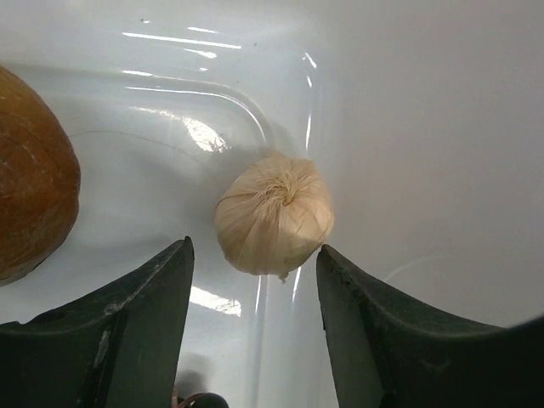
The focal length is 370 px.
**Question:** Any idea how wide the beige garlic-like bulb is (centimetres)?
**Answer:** 4.7 cm

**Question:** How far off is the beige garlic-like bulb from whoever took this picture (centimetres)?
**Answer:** 12.9 cm

